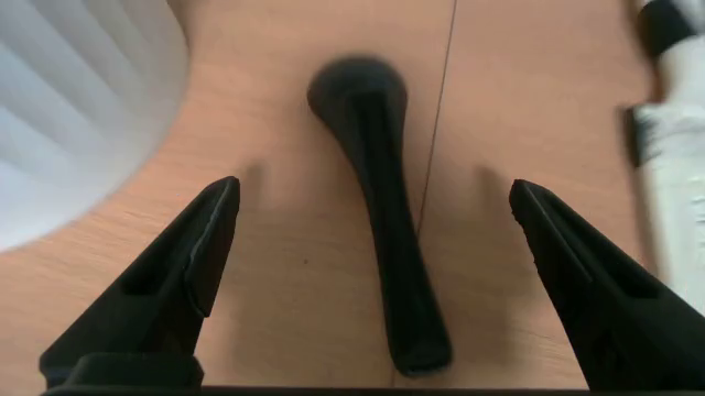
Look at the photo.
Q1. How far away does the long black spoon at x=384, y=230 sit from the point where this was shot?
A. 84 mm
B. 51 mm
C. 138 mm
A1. C.

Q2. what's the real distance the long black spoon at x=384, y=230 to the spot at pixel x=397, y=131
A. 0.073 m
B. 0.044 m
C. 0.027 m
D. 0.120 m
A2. B.

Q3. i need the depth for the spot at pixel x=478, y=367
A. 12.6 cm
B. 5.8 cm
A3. A.

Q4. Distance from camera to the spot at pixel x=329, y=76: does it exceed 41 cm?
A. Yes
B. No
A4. B.

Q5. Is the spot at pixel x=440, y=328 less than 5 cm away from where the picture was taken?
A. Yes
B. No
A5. B.

